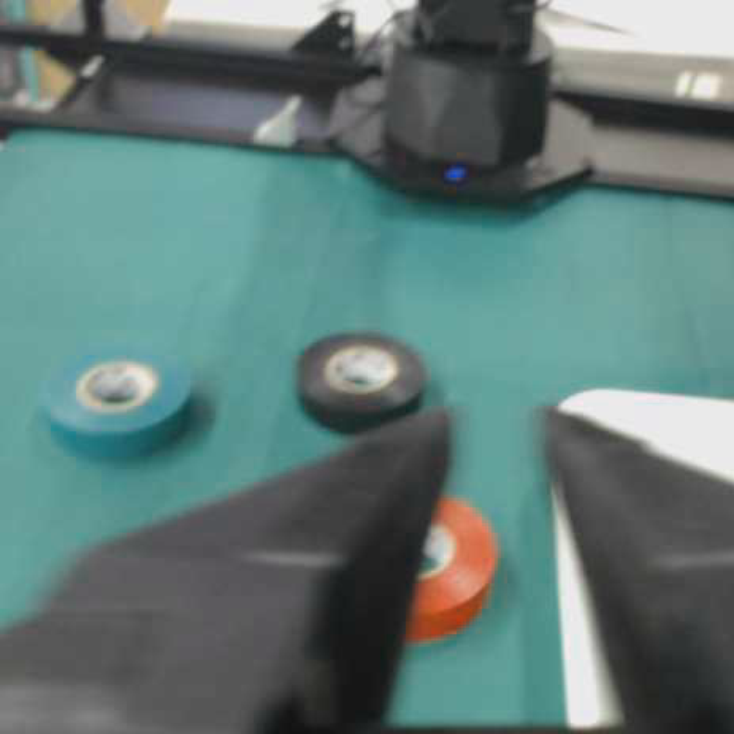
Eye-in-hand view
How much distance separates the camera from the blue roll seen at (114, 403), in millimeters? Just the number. 518
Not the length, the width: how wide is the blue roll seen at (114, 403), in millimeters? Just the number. 69
